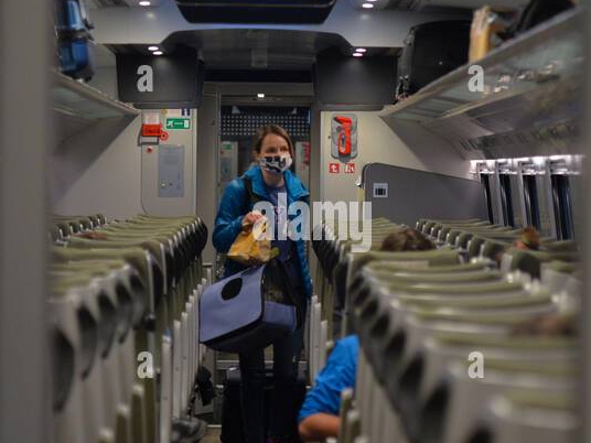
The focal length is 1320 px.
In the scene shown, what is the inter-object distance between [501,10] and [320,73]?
5.41 metres

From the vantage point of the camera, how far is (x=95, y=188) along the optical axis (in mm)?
13151

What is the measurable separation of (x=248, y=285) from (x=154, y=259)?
4.97ft

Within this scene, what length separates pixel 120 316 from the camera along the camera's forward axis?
175 inches

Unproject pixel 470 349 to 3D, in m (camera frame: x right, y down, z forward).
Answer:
(0.34, 0.25, 2.54)

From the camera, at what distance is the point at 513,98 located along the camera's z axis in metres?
8.55

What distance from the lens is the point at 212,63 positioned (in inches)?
544

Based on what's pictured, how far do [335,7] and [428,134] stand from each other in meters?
2.40

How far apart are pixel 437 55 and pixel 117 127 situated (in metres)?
3.86

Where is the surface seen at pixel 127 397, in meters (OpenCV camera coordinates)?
(-0.58, 0.61, 4.55)

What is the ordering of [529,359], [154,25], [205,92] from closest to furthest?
[529,359] < [154,25] < [205,92]

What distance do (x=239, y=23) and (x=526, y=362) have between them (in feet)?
30.1

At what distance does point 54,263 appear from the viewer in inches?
190

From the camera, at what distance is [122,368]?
4573mm

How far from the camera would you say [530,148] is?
10611 mm

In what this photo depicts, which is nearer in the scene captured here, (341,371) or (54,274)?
(54,274)

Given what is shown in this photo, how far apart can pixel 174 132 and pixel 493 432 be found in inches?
448

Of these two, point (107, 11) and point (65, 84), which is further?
point (107, 11)

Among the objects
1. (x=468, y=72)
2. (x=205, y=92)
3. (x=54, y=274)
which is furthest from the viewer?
(x=205, y=92)

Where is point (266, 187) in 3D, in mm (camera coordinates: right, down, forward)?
(-172, -197, 7833)

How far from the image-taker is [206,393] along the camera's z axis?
29.3 ft

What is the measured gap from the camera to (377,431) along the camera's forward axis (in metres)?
4.02

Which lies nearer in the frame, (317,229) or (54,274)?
(54,274)
